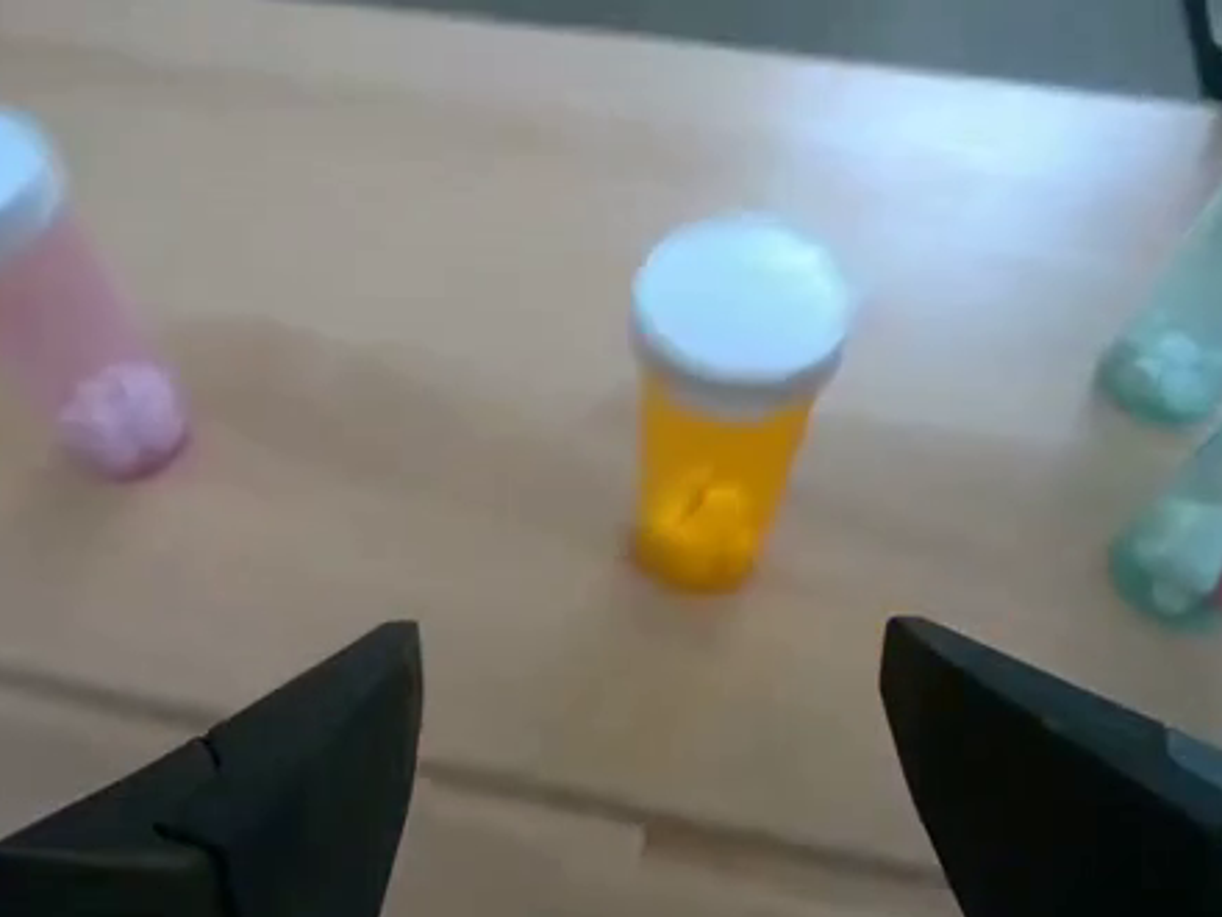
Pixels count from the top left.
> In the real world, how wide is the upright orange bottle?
0.9 in, roughly.
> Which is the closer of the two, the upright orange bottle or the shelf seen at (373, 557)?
Going with the upright orange bottle.
